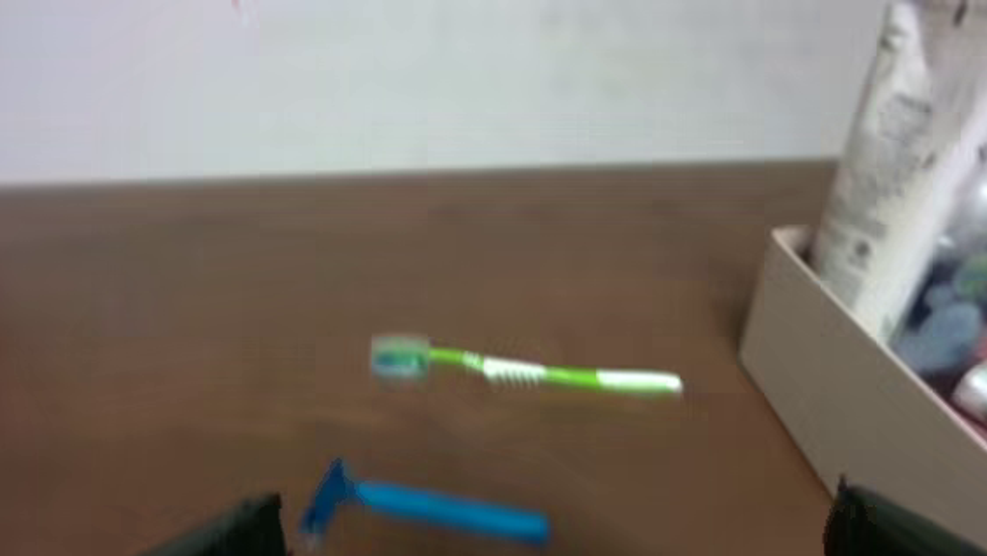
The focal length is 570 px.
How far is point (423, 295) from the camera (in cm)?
41.6
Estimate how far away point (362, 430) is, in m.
0.316
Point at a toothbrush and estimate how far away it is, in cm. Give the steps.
Position in the image: (405, 356)
Edges: (371, 355), (677, 375)
Apparent span = sqrt((677 - 371)^2 + (375 - 355)^2) = 307 px
Actual span: about 19.2 cm
Distance = focal length * actual span / apparent span = 570 * 19.2 / 307 = 35.6 cm
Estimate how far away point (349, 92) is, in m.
0.531
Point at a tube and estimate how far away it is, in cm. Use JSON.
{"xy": [963, 49], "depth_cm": 21.4}
